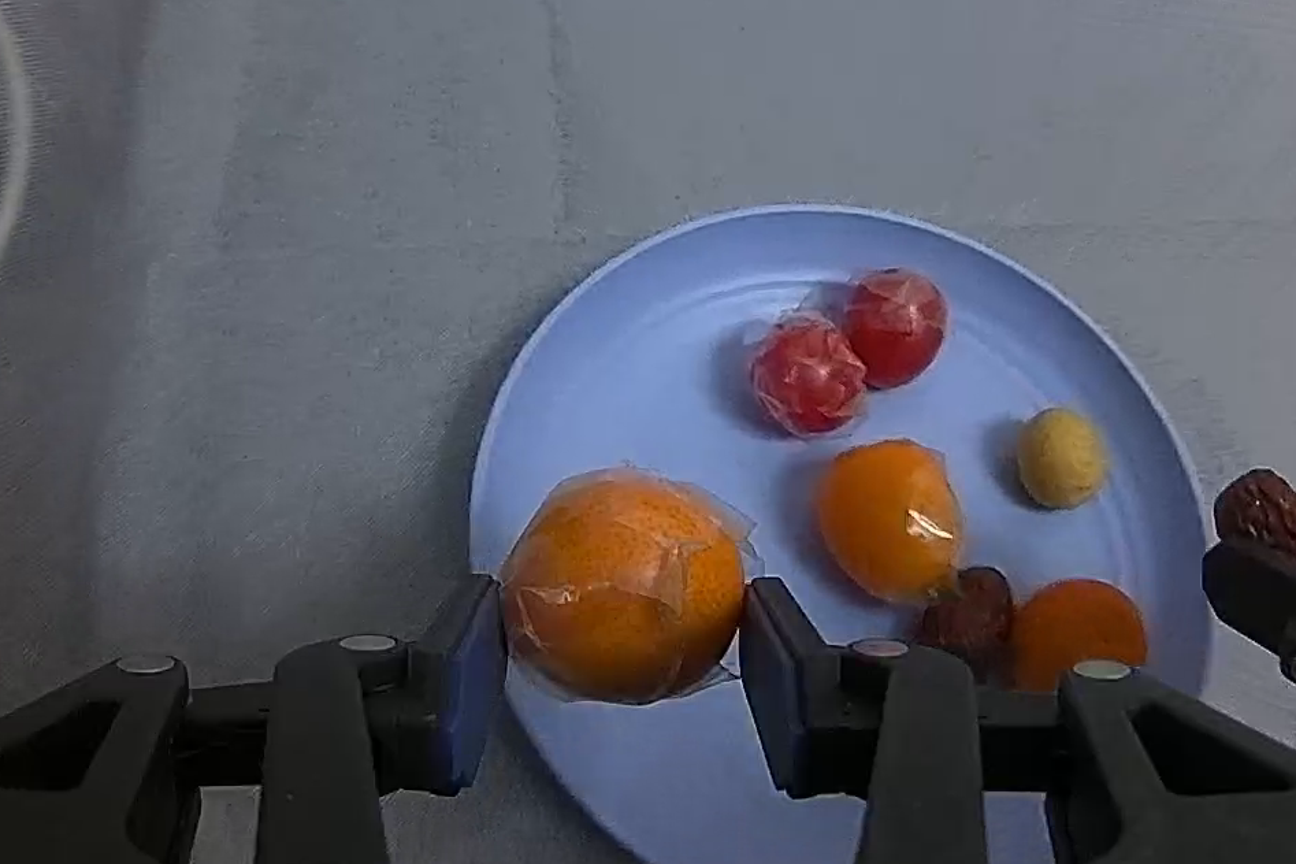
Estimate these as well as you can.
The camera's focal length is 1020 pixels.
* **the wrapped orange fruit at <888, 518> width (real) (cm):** 3.6
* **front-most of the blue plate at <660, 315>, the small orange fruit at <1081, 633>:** small orange fruit
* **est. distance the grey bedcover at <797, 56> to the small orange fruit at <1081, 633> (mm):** 232
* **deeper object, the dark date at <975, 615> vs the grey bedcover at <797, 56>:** grey bedcover
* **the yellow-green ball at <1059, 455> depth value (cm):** 26.3
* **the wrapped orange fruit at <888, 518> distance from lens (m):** 0.239
